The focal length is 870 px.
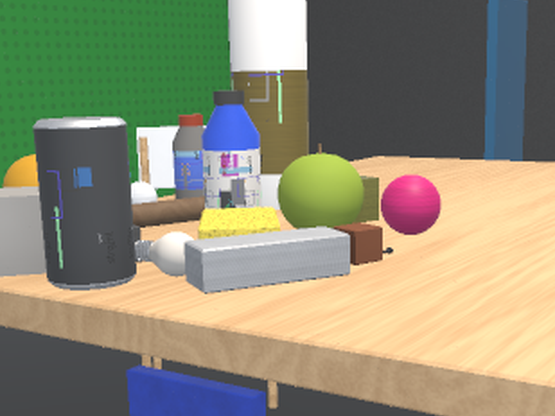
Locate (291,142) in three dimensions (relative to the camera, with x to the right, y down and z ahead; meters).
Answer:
(0.016, -0.074, 0.991)

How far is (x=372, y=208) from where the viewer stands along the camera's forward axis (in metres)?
0.899

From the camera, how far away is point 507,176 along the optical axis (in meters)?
1.249

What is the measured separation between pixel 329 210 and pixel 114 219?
23.2cm

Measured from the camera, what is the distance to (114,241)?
636 millimetres

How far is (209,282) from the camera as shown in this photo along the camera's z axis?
24.15 inches

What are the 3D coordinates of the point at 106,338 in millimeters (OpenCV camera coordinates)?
(-116, 89, 592)

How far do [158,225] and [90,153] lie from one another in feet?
0.943

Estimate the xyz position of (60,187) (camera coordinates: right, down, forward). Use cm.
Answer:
(-15.3, -1.4, 62.3)

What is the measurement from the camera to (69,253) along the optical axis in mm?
629

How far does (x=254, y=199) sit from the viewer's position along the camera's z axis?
845 mm

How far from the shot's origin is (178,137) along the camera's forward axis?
3.527ft

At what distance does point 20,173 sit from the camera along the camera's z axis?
0.885 meters

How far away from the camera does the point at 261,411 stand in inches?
86.88
